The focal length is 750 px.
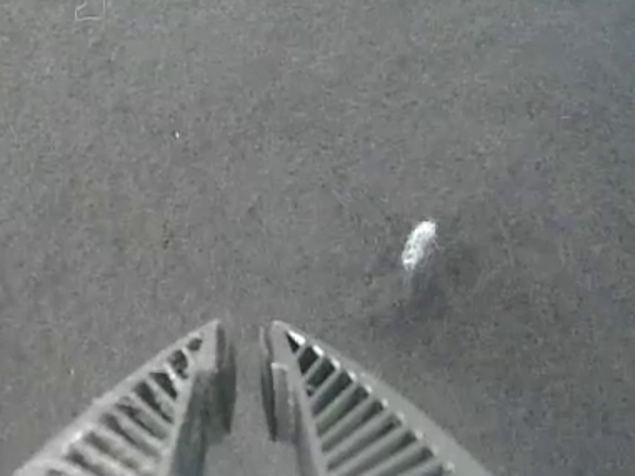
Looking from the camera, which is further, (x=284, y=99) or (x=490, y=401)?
(x=284, y=99)

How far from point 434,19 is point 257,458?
0.142m

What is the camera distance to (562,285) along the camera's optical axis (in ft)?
0.659

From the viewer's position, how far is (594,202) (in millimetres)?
208

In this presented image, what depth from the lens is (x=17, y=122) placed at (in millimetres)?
240

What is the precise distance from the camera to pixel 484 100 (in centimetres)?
22.4

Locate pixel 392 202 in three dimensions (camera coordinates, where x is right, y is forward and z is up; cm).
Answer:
(2.1, 21.5, 1.0)

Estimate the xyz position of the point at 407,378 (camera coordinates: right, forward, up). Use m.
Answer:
(0.023, 0.196, -0.037)

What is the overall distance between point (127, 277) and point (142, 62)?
0.074 m

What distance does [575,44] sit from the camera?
228mm

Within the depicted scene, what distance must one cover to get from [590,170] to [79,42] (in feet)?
0.543

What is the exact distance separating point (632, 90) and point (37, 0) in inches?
7.62

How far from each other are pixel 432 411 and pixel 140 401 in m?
0.101

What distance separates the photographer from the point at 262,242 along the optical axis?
215 mm

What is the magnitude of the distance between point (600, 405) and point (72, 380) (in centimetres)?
13.8

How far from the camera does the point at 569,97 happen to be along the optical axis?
0.221 metres

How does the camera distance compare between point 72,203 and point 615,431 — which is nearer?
point 615,431

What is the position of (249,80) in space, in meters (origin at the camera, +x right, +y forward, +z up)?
(-0.021, 0.236, 0.049)

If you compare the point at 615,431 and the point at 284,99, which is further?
the point at 284,99

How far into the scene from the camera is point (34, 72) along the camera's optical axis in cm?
24.7

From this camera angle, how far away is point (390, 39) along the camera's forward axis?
23.6cm
